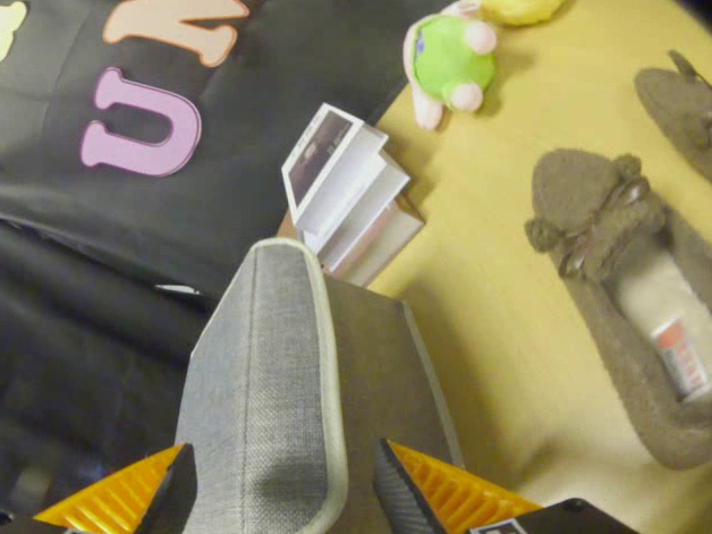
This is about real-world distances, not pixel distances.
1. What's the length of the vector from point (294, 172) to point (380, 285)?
roughly 27.7 centimetres
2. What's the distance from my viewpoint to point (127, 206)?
roughly 90.8 centimetres
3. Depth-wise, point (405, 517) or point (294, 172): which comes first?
point (405, 517)
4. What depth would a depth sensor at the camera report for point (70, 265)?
roughly 84.4 centimetres
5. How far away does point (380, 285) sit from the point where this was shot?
roughly 47.1 centimetres
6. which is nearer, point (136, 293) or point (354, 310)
point (354, 310)
